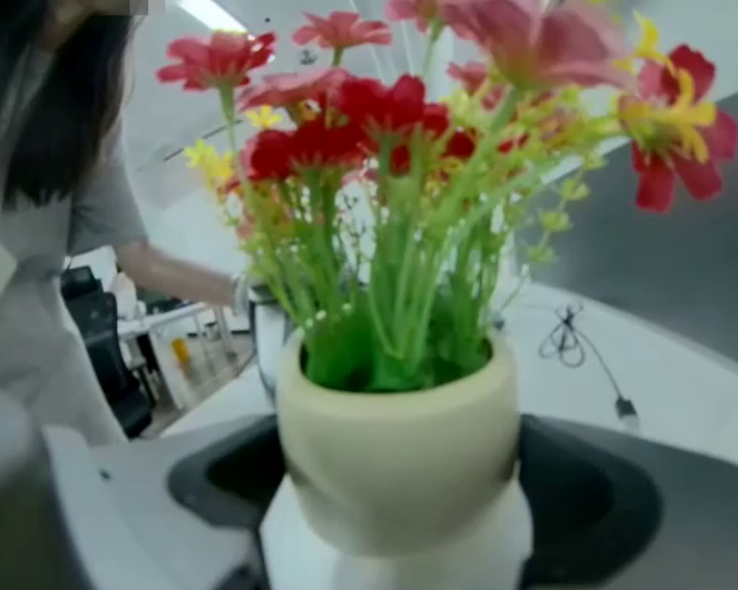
The spot at pixel (193, 422) appears at a camera distance of 0.22 meters.
Between the spot at pixel (365, 428) and the spot at pixel (550, 360), the one more in the foreground is the spot at pixel (365, 428).
A straight line from the spot at pixel (593, 261) to the spot at pixel (193, 422) would be 0.63 meters long.
Of the spot at pixel (199, 136) and the spot at pixel (593, 261), the one farther from the camera is the spot at pixel (199, 136).
The range from the camera to the spot at pixel (209, 133) is 3.23 meters.
